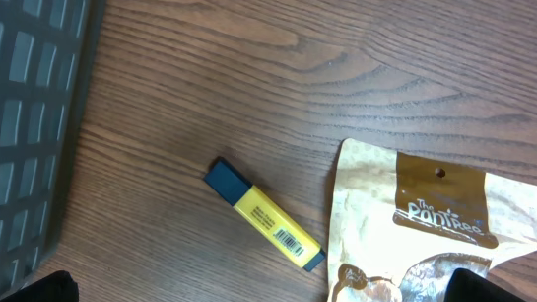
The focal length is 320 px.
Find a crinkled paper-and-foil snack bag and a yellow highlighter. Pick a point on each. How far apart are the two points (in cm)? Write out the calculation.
Crinkled paper-and-foil snack bag: pixel (433, 217), depth ≈ 22.4 cm
Yellow highlighter: pixel (239, 192), depth ≈ 25.1 cm
Difference in the image plane ≈ 13.8 cm
Depth difference = 25.1 - 22.4 = 2.7 cm
Distance = √(difference in the image plane² + depth difference²) = √(13.8² + 2.7²) = 14.1 cm
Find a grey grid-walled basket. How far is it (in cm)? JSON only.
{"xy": [12, 46], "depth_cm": 15.7}
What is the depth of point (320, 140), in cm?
25.7
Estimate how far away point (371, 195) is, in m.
0.231
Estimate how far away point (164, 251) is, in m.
0.282
